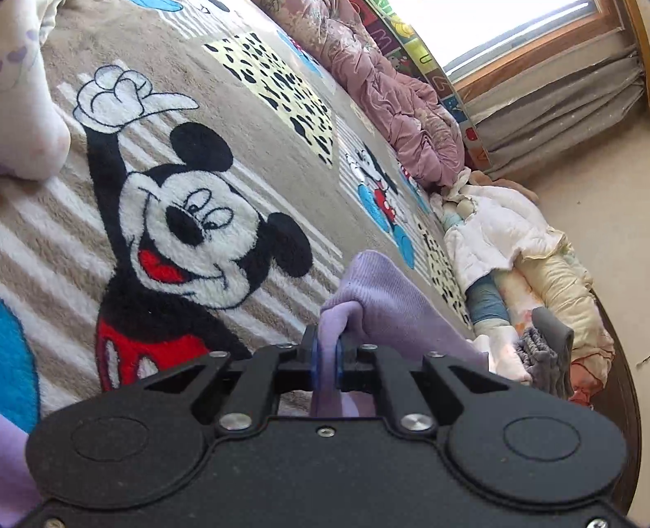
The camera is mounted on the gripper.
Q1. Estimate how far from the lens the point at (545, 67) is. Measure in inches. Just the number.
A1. 42.6

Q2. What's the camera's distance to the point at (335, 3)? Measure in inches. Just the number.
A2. 35.9

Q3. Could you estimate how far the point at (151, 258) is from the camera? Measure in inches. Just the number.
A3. 5.9

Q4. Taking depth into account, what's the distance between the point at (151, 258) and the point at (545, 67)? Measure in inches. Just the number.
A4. 76.0

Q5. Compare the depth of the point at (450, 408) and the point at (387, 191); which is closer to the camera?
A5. point at (450, 408)

